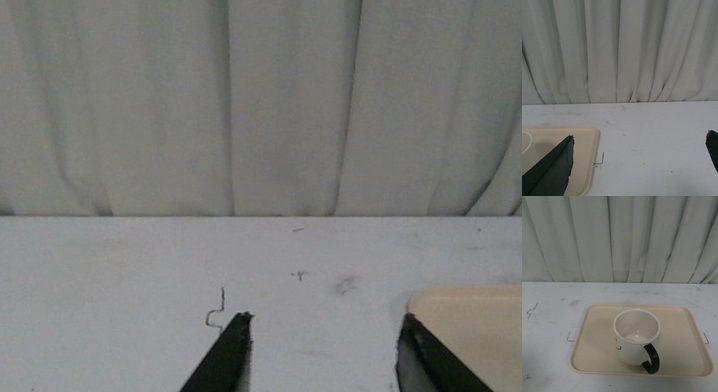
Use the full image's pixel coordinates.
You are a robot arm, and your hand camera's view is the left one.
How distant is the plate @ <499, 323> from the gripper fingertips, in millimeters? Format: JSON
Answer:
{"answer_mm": 418}
